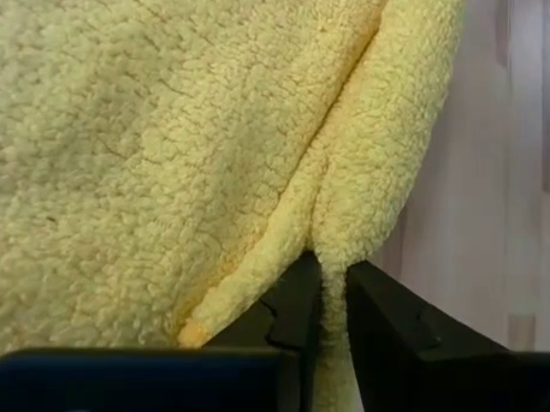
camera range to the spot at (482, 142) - 6.4 inches
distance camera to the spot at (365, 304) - 3.1 inches
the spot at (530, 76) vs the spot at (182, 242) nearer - the spot at (182, 242)
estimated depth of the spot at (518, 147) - 7.1 inches
